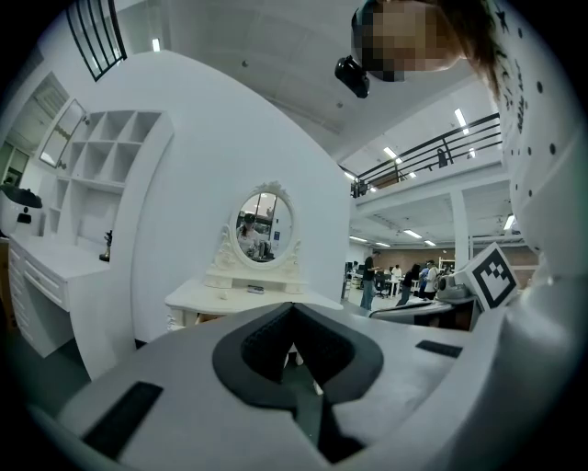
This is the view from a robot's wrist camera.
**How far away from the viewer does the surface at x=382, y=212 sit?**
Approx. 337 centimeters

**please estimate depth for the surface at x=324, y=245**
Approx. 132 centimeters

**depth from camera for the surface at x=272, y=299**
Approx. 81 centimeters

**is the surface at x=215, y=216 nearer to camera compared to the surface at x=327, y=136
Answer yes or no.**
Yes

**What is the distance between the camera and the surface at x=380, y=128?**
Approx. 321 centimeters

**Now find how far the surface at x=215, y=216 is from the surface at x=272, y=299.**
Approx. 72 centimeters

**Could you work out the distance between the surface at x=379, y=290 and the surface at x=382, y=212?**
Approx. 348 centimeters

